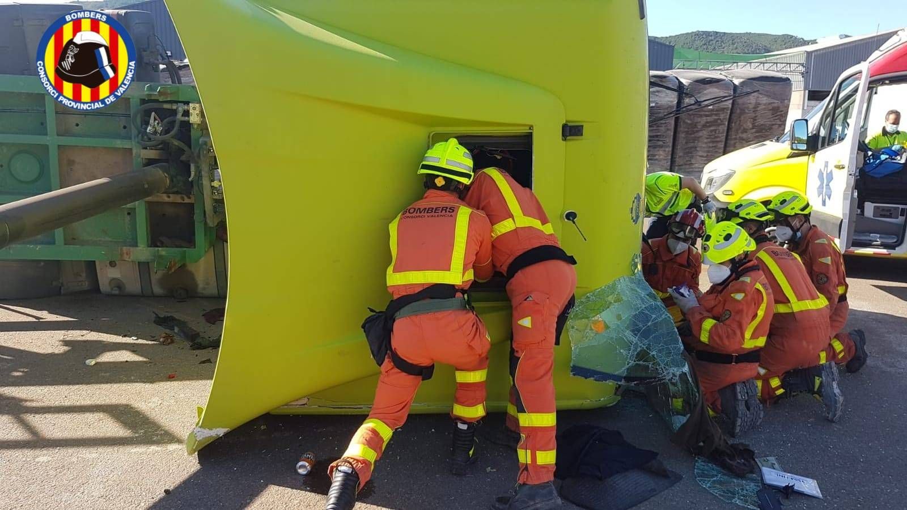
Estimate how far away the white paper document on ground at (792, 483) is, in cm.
303.5
